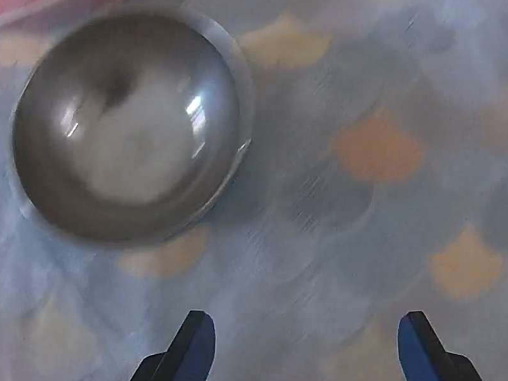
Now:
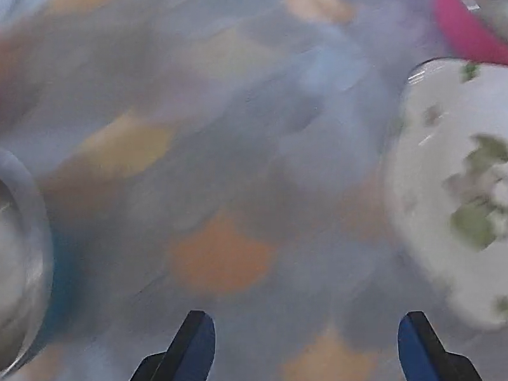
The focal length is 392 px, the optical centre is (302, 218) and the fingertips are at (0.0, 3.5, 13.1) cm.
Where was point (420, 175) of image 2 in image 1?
out of view
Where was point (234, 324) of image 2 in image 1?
[392, 212]
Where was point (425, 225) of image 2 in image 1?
out of view
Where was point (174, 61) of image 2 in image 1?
out of view
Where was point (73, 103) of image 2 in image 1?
[228, 4]
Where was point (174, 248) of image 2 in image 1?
[337, 139]
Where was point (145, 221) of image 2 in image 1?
[309, 112]
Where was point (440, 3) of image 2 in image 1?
out of view
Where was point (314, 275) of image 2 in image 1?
[456, 175]
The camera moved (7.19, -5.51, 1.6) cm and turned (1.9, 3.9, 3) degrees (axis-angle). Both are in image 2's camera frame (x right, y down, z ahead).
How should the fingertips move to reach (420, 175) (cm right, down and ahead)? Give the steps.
Match in image 1: out of view, so can't triangulate
Depth by eye ~ 24.2 cm
Right of the camera ~ 7.5 cm
Down from the camera ~ -2.8 cm
Offset = (right, down, depth) - fingertips = (7.5, -2.8, 24.2) - (0.0, 3.5, 13.1) = (7.5, -6.3, 11.1) cm
Between the fingers? no
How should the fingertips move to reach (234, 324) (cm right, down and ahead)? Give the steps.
Match in image 1: (392, 212)
Lens distortion: small
Without the rotation = (392, 212) rotated by (-1.9, -3.9, -3) degrees = (364, 221)
Shift in x = 364 - 234 = 130 px
Pixels from centre = 364 - 302 = 62 px
Depth = (focal length * move right - pixels from centre * move ahead) / shift = (392 * 7.19 - 62 * 1.6) / 130 = (2818.48 - 99.2) / 130 = 2719.28 / 130 = 20.9 cm
Right of the camera ~ -3.8 cm
Down from the camera ~ 5.9 cm
Offset = (right, down, depth) - fingertips = (-3.8, 5.9, 20.9) - (0.0, 3.5, 13.1) = (-3.8, 2.4, 7.8) cm
Between the fingers? no
